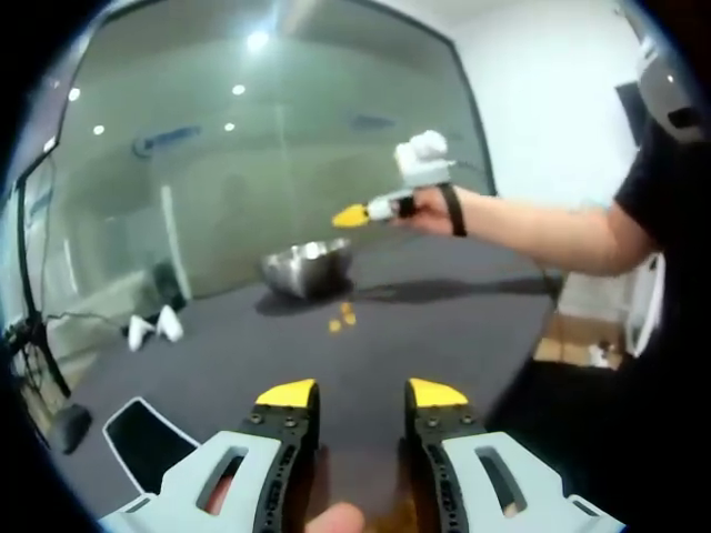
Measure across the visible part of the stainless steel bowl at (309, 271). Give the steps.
Physical size ~ 16.1 cm
Edge pixels: (263, 279), (350, 263)
Apparent size = sqrt((350 - 263)**2 + (279 - 263)**2) = 88 px
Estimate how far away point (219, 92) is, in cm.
51.1
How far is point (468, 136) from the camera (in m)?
1.234
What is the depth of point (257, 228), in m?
0.699
